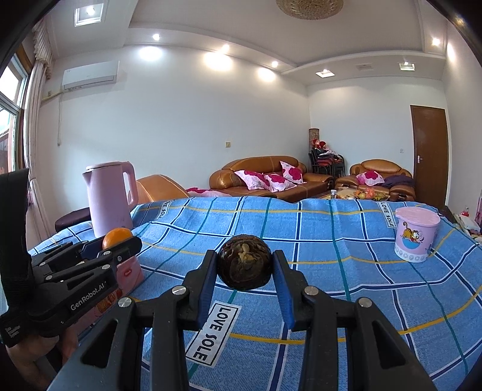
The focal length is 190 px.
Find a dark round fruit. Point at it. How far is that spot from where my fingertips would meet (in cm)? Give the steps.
Where the fingertips would meet: at (244, 257), depth ≈ 12.9 cm
Dark round fruit: at (245, 265), depth ≈ 10.3 cm
Forward = object depth − fingertip depth = 10.3 − 12.9 = -2.6 cm
Right of the fingertips ≈ 0.0 cm
Down from the fingertips ≈ -0.3 cm
Distance = √(forward² + right² + down²) = √((-2.6)² + 0.0² + (-0.3)²) = 2.6 cm
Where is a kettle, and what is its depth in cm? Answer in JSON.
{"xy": [109, 207], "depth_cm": 41.6}
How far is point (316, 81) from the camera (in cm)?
352.1
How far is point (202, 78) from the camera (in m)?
2.303
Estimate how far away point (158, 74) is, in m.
1.877
